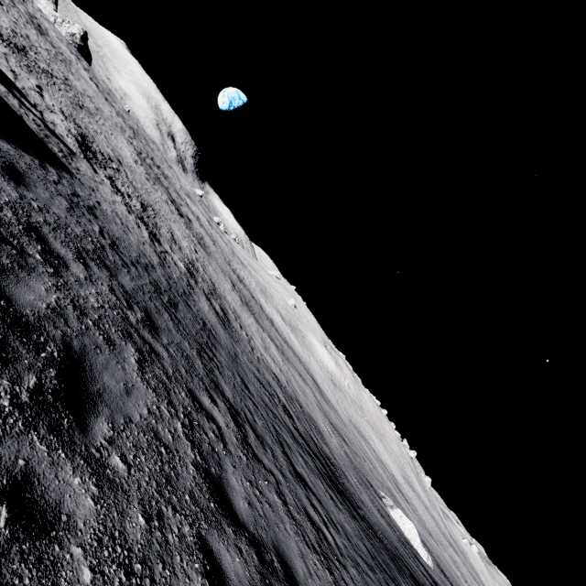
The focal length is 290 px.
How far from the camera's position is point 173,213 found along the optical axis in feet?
112

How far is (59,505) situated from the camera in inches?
83.0

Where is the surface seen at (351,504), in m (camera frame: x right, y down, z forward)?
(2.67, 9.73, 13.45)

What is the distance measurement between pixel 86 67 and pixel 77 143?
71428mm

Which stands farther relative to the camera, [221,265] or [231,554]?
[221,265]

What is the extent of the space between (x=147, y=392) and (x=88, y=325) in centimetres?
132

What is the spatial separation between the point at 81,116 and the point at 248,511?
104 feet

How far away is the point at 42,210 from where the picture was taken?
6.16 m

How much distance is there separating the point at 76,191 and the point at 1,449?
434 inches

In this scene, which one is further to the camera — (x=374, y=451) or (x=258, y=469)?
(x=374, y=451)

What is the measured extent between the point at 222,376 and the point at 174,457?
5.70 metres

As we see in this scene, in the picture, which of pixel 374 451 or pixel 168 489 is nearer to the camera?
pixel 168 489

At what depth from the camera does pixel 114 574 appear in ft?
6.91

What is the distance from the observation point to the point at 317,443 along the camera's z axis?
60.2 feet

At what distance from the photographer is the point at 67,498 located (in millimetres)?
2199

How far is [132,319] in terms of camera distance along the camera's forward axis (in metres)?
6.13

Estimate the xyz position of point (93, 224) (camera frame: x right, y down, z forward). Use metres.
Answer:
(-6.22, -2.13, 9.16)

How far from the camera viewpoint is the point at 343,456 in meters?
26.4

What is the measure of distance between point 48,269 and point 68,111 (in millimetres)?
24401

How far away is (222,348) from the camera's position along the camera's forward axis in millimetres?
13547

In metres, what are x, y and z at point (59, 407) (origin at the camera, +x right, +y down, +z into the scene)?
(-2.20, 1.08, 2.75)

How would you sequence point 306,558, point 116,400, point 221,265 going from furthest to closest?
point 221,265
point 306,558
point 116,400

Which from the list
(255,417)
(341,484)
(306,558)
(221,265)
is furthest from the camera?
(221,265)
